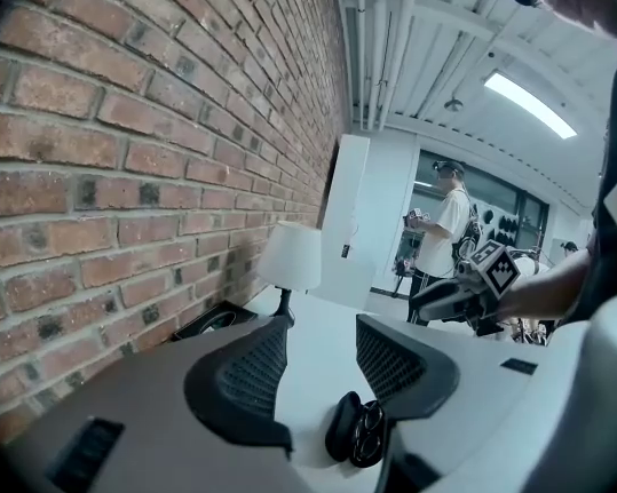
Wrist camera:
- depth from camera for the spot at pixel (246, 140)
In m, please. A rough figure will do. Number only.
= 0.4
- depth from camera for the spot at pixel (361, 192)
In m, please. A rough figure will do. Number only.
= 2.5
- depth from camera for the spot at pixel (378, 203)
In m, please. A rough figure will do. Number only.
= 2.5
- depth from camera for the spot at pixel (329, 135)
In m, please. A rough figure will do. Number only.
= 1.2
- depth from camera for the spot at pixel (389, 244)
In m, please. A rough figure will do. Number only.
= 2.6
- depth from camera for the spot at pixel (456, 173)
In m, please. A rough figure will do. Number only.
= 1.1
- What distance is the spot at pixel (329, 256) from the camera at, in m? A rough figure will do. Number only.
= 1.7
